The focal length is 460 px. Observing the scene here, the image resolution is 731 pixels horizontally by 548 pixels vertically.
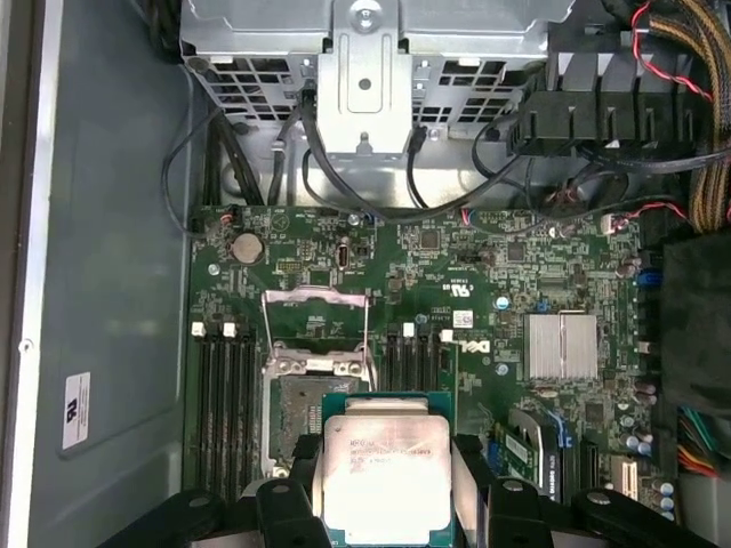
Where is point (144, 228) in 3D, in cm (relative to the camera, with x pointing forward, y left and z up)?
(25.0, 12.1, 2.8)

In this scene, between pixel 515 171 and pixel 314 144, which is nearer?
pixel 314 144

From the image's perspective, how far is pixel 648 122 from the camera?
23.5 centimetres

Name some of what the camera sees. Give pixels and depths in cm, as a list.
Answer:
- silver heatsink (560, 346): 29.1 cm
- cpu cover (318, 297): 30.4 cm

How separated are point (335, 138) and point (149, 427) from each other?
0.631 feet

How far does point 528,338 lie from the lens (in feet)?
0.964

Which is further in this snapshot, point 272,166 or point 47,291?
point 272,166

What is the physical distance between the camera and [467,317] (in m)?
0.302

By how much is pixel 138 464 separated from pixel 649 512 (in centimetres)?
24.4

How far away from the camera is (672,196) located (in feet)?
0.880

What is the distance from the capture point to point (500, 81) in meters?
0.258

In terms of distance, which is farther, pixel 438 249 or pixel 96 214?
pixel 438 249

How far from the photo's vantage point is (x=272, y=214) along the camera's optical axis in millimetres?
310

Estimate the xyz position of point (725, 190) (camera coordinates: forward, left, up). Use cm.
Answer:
(23.7, -19.2, 4.7)

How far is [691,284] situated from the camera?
0.826ft

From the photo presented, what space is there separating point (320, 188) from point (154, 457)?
20.2cm

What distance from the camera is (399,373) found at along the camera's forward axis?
0.975 feet

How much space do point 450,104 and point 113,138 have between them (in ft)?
0.642
